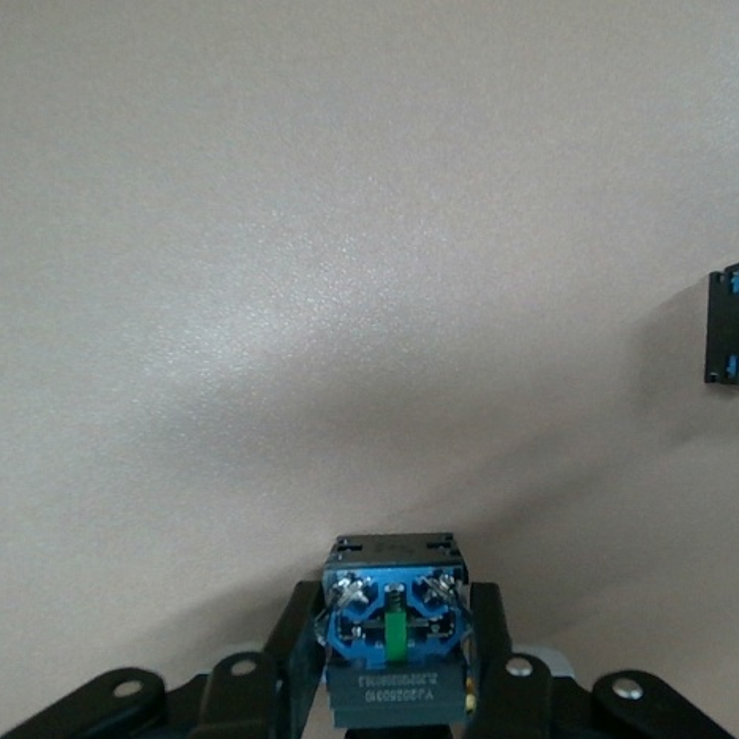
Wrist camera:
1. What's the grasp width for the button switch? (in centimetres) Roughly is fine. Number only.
4
